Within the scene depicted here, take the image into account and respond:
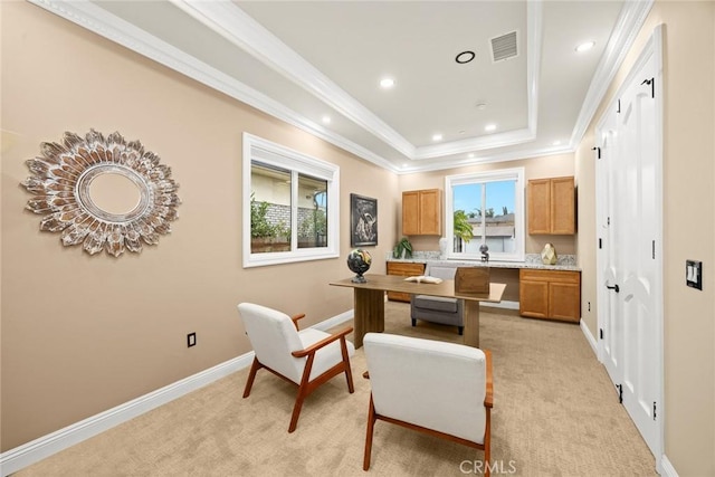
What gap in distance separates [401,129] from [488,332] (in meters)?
3.20

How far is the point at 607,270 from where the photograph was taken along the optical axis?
106 inches

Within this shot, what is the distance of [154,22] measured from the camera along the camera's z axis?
2053 millimetres

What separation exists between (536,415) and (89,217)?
3.39 metres

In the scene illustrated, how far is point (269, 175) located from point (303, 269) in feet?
4.02

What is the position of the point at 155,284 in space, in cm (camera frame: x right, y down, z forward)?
(-158, 36, 226)

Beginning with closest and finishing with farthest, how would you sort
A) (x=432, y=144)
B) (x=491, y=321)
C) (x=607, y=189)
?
(x=607, y=189) → (x=491, y=321) → (x=432, y=144)

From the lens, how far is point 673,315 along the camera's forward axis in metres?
1.47

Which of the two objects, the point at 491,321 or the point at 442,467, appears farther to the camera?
the point at 491,321

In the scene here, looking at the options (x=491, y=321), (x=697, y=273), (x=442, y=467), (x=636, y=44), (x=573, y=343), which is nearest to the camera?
(x=697, y=273)

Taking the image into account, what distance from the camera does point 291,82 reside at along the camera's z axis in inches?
109

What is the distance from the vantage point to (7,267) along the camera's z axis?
163 centimetres

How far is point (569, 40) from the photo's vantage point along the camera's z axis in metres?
2.20

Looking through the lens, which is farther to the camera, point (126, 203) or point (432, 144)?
point (432, 144)

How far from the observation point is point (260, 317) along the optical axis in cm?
201

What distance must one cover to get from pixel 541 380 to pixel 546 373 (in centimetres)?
18

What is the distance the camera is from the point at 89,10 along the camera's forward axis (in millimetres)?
1879

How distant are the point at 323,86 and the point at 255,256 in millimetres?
1951

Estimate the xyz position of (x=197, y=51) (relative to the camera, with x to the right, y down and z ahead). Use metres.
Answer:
(-1.31, -1.52, 2.36)

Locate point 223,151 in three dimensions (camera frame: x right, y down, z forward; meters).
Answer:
(-1.28, -0.83, 2.77)

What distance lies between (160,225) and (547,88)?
3802mm

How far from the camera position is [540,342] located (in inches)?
137

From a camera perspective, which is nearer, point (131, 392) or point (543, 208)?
point (131, 392)
